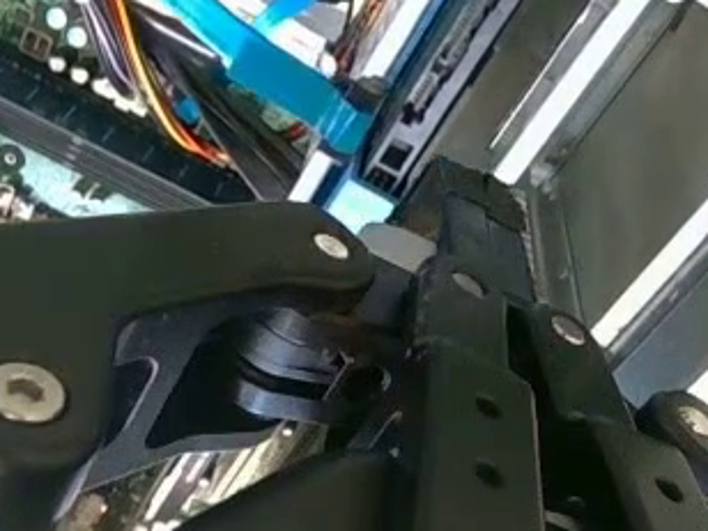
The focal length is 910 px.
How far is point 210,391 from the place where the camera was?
11.2 cm

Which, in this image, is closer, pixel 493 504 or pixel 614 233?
pixel 493 504

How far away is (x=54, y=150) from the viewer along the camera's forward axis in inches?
14.49

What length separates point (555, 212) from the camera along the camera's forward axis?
351 millimetres

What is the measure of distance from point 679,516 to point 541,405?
0.086ft

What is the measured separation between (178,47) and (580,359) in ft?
0.719

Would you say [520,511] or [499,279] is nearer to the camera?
[520,511]

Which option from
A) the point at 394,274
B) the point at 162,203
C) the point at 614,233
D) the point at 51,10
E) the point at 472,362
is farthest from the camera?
the point at 162,203

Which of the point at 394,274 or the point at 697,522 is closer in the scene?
the point at 697,522

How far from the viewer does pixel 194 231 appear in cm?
10.7

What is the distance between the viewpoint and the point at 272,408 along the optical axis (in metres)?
0.112

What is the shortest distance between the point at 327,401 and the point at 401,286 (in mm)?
22

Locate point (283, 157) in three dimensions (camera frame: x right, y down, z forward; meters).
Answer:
(-0.023, -0.036, 0.308)

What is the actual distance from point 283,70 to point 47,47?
218 mm

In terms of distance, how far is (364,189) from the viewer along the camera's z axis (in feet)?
0.715

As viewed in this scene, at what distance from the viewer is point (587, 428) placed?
10.6 centimetres

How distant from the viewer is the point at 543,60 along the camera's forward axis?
0.200m

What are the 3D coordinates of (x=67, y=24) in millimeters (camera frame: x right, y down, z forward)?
(-108, -91, 349)

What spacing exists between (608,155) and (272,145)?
12.2cm

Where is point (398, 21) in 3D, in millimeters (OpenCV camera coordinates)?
(10, -55, 206)

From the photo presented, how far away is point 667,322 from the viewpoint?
0.208 metres

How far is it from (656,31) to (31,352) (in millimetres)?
307

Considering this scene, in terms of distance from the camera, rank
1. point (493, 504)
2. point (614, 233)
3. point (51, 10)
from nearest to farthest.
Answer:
point (493, 504) < point (614, 233) < point (51, 10)
